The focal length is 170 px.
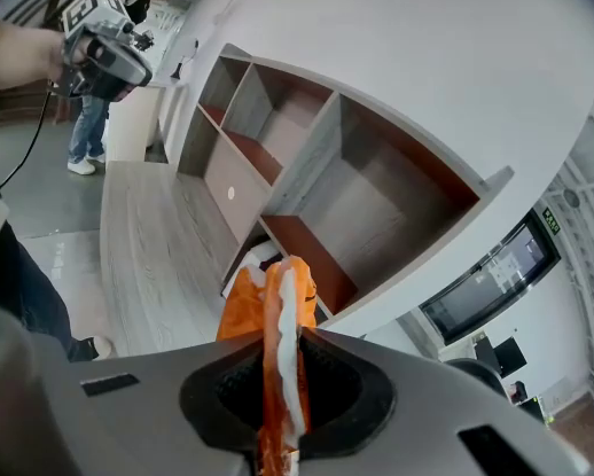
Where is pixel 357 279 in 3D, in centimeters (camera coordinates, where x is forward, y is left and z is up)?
(37.7, -13.8, -9.4)

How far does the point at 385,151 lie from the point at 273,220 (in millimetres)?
275

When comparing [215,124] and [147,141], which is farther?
[147,141]

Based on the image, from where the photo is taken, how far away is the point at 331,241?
1.344 feet

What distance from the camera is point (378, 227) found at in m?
0.338

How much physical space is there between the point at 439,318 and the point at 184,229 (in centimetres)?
357.1

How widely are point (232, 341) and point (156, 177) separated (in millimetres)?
858

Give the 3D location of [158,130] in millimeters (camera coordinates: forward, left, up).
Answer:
(1573, 1662, 1327)

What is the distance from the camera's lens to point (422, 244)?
25.6cm

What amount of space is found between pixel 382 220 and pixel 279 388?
0.338 m

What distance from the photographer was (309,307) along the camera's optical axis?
0.365 ft

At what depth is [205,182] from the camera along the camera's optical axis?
796 millimetres

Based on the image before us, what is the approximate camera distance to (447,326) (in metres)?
2.163

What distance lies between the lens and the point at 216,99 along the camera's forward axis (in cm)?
57.7

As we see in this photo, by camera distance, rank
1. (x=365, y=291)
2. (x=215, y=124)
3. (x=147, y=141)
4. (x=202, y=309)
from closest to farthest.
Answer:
(x=365, y=291), (x=202, y=309), (x=215, y=124), (x=147, y=141)

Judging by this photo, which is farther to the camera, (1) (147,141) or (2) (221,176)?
(1) (147,141)

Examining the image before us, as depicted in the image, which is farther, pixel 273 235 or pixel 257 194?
pixel 257 194

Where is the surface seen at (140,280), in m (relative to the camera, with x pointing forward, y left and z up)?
(0.349, 0.406, -0.106)

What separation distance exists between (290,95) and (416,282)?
0.585 metres

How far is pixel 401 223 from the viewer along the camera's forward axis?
0.308m

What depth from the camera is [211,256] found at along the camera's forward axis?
1.775ft

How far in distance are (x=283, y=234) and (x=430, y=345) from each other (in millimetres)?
3289

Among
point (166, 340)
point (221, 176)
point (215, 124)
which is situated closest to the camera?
point (166, 340)
